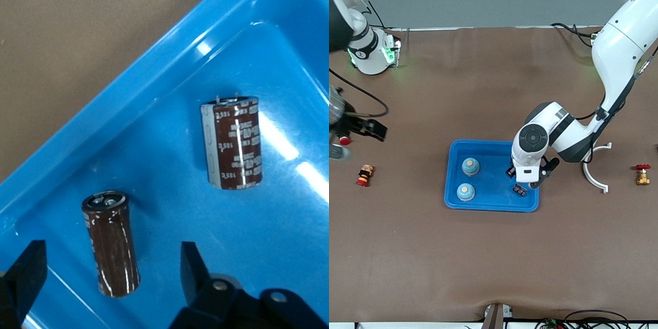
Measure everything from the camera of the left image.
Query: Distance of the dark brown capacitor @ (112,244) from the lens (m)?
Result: 0.174 meters.
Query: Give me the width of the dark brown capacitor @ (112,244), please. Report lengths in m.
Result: 0.024 meters.
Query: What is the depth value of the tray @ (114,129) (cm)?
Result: 17.2 centimeters.
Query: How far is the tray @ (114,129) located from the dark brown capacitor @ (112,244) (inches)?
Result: 2.7 inches.
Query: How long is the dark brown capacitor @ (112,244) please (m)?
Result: 0.067 meters.
